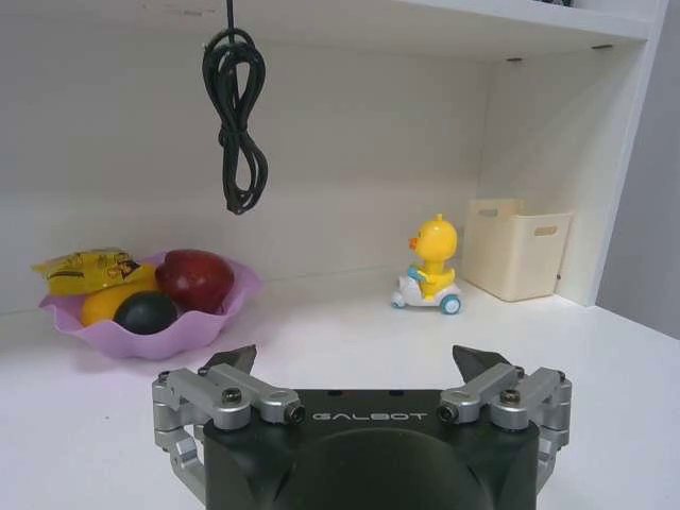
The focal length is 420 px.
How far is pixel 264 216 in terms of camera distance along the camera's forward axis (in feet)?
2.081

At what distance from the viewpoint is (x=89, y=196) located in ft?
1.761

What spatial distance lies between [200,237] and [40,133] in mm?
229

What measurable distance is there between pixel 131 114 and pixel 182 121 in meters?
0.062

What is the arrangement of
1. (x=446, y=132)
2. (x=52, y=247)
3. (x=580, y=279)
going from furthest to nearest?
1. (x=446, y=132)
2. (x=580, y=279)
3. (x=52, y=247)

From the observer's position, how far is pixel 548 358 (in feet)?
1.594

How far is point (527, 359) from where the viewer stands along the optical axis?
49.1cm

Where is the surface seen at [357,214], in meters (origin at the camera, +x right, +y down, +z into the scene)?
(0.037, -0.074, 0.692)

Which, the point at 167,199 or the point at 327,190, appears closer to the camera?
the point at 167,199

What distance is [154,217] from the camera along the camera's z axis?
574 mm

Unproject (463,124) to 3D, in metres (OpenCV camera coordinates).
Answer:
(0.226, -0.235, 0.726)

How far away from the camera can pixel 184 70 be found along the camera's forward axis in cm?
53.8

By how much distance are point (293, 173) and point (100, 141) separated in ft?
0.851

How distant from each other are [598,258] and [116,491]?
65.3cm

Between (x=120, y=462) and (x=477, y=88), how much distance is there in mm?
729

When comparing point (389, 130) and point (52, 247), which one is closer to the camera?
point (52, 247)

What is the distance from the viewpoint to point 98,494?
0.939 feet

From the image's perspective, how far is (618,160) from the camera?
0.565 metres

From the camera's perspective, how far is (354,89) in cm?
62.8

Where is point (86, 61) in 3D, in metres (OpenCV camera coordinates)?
(-0.298, -0.237, 0.494)

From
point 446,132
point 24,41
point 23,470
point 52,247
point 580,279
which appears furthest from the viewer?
point 446,132

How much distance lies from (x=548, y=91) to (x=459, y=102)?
0.138 m

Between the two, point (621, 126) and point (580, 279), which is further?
point (580, 279)
